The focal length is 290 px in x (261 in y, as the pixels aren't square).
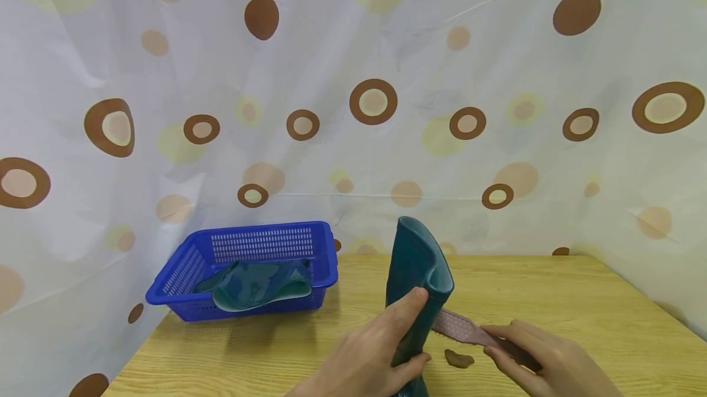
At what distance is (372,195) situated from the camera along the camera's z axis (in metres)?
0.722

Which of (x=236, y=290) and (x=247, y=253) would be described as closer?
(x=236, y=290)

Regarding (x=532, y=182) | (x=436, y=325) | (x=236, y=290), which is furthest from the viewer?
(x=532, y=182)

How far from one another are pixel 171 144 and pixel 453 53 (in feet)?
1.970

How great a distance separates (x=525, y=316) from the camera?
57.3 cm

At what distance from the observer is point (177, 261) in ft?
1.997

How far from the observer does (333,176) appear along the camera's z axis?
705 millimetres

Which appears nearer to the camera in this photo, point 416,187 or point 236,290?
point 236,290

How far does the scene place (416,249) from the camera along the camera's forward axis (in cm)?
38.4

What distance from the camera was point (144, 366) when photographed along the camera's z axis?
0.482 m

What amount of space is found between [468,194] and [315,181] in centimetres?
36.5

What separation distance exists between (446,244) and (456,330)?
0.429 m

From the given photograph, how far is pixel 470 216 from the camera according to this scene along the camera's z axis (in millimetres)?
728

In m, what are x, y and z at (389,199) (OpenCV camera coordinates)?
(0.089, 0.004, 0.724)

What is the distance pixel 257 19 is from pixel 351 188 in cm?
41.8

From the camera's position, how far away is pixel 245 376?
47.0 centimetres

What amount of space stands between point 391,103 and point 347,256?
43.3cm

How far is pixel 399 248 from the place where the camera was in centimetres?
43.2

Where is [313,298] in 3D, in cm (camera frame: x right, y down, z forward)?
(-8.0, 22.1, 58.1)

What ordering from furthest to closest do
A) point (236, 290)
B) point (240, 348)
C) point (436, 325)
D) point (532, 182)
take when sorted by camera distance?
point (532, 182), point (240, 348), point (236, 290), point (436, 325)

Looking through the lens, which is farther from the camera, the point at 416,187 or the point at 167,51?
the point at 416,187

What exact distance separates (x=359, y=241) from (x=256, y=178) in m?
0.316

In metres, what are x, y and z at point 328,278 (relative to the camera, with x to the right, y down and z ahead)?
(-0.047, 0.168, 0.554)
